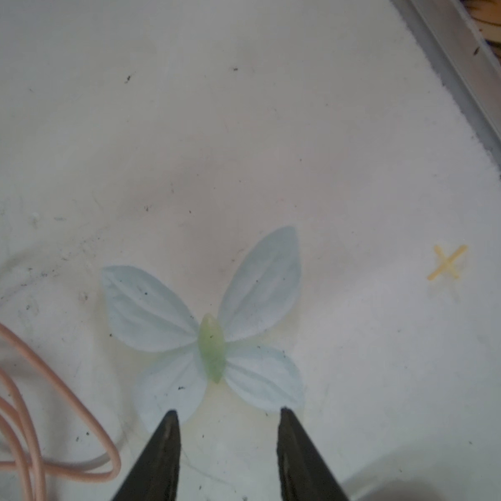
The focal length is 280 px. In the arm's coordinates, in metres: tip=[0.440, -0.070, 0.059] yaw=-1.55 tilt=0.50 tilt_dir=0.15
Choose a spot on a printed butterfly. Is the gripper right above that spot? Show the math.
Printed butterfly: pixel (208, 342)
Going straight down, the gripper lands at: (232, 373)
Gap right in the image ≈ -0.013 m
Gap up in the image ≈ 0.014 m
Image right, in the arm's axes = (cos(yaw), sin(yaw)) = (cos(-1.55), sin(-1.55)) = (0.021, -1.000)
Image up, in the arm's axes = (-sin(yaw), cos(yaw)) = (1.000, 0.021)
Move = gap right * image right + gap up * image up = -0.013 * (0.021, -1.000) + 0.014 * (1.000, 0.021) = (0.014, 0.013) m
Goal = tip + move = (0.440, -0.070) + (0.014, 0.013) = (0.454, -0.057) m
Length of the move = sqrt(0.014^2 + 0.013^2) = 0.019 m
Lined up (within 0.02 m)? 0.019 < 0.02, so yes
